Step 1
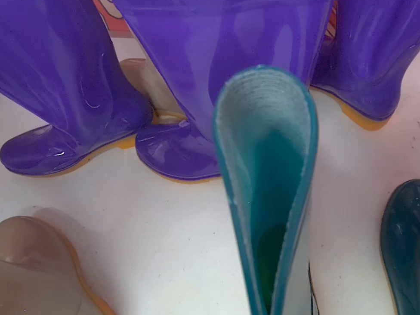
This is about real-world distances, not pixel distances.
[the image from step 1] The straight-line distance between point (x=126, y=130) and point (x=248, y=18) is 30.4 centimetres.
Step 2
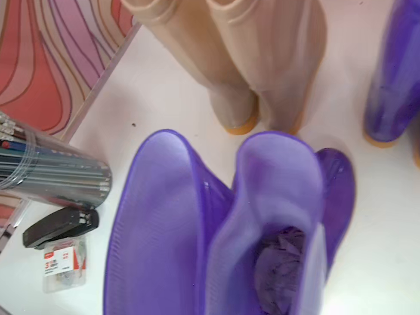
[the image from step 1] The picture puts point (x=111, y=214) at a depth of 48.1 centimetres.
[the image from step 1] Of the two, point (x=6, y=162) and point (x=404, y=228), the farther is point (x=6, y=162).
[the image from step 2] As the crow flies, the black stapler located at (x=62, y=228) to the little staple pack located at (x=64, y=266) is 5.4 centimetres.
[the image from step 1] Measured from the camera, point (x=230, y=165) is 8.6 centimetres away.
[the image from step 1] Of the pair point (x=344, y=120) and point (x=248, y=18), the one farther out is point (x=344, y=120).
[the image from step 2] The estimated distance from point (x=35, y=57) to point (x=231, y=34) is 45.3 centimetres.
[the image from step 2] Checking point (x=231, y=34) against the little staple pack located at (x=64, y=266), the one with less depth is point (x=231, y=34).
